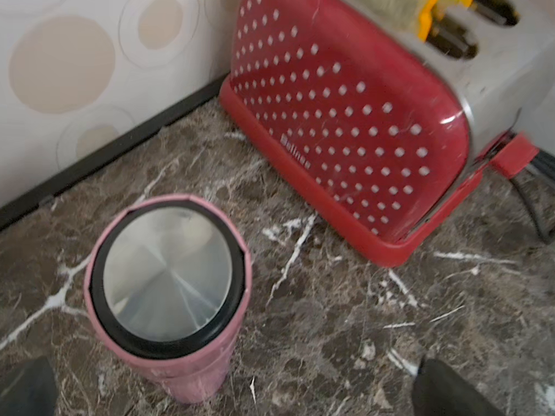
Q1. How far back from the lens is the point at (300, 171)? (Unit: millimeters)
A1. Somewhere near 392 mm.

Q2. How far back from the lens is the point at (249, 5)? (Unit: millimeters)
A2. Somewhere near 319 mm.

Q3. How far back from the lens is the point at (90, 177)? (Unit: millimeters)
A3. Somewhere near 390 mm.

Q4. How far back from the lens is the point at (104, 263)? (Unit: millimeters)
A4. Somewhere near 137 mm.

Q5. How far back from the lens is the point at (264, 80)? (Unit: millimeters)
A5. Somewhere near 359 mm.

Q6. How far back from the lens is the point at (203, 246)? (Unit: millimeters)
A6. Somewhere near 145 mm.

